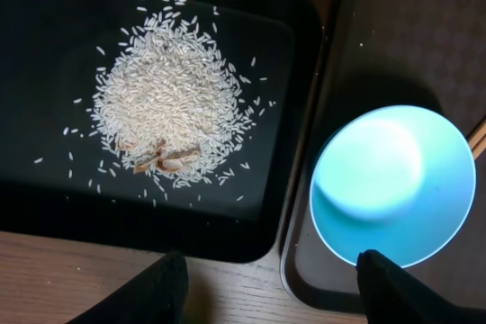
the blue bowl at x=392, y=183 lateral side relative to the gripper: right
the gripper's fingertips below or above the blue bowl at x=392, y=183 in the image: below
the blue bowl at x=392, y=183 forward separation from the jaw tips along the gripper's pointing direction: 146 millimeters
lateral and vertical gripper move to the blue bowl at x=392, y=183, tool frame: 105 millimeters to the right and 53 millimeters down
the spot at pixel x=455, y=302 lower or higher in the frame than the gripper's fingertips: lower
